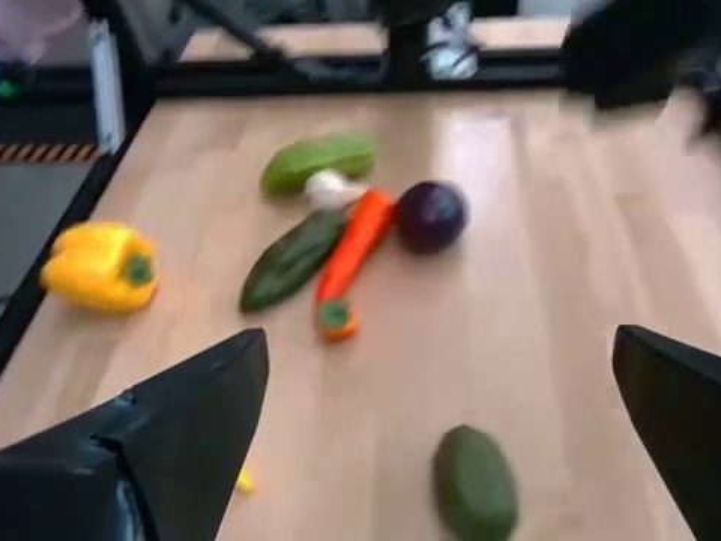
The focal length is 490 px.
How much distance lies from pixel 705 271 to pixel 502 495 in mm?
301

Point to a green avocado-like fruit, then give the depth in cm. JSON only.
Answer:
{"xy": [476, 481], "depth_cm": 30.0}

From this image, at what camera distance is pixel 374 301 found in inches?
17.53

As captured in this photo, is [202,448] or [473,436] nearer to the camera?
[202,448]

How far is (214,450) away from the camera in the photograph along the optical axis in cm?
8.3

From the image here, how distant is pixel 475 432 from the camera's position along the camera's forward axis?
0.327 meters

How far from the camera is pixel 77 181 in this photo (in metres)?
0.590

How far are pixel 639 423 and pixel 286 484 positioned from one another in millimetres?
308

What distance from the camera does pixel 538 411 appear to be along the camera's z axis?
36.7 cm

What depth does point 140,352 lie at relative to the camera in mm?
438

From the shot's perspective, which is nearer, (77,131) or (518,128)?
(518,128)

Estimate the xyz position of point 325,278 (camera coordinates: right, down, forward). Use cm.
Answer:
(-3.1, 0.7, 43.8)

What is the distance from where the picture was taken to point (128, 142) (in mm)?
641

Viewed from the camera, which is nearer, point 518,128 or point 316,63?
point 518,128

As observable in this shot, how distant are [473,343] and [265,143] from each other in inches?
14.41

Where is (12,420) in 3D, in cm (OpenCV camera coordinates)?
(-28.3, 12.2, 41.0)

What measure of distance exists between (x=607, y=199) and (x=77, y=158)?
2.045 ft

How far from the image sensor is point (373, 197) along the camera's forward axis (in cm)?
47.5
